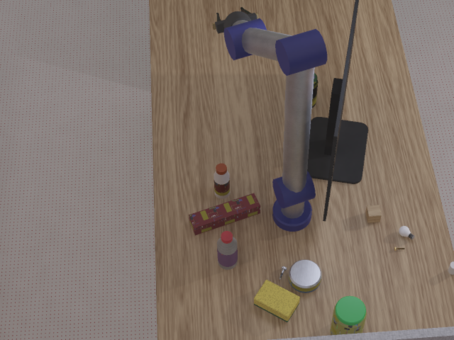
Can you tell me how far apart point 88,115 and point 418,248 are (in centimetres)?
191.4

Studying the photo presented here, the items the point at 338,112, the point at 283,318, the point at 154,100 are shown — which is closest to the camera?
the point at 338,112

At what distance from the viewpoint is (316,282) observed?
2.30 metres

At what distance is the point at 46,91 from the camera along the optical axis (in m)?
3.97

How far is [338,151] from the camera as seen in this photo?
8.451ft

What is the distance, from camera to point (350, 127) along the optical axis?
2.63 m

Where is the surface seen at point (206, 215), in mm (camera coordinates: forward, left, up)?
(2422, 55, -123)

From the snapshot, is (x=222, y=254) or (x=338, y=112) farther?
(x=222, y=254)

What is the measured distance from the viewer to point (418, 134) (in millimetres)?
2617

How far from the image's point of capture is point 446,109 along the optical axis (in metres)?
3.87

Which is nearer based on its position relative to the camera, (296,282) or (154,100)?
(296,282)

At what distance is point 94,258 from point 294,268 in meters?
1.34

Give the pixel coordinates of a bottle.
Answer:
(221, 181)

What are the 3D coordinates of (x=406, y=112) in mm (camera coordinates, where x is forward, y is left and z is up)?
(2667, -534, 172)

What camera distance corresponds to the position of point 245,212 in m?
2.44

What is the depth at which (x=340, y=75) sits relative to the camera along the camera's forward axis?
9.042 ft

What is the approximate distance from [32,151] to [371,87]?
5.407 ft

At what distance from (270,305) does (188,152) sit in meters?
0.56
